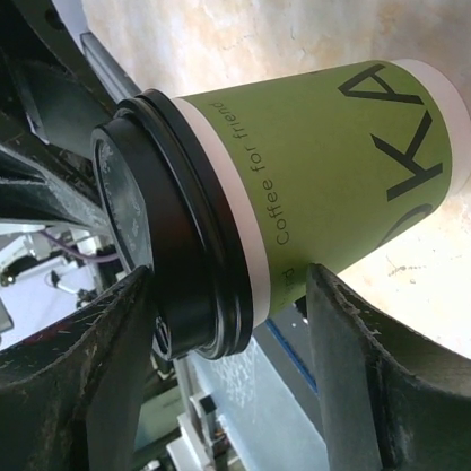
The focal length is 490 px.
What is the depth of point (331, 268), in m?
0.15
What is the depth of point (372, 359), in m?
0.08
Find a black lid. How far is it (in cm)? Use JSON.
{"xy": [162, 194], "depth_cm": 12.5}
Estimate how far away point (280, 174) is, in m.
0.14
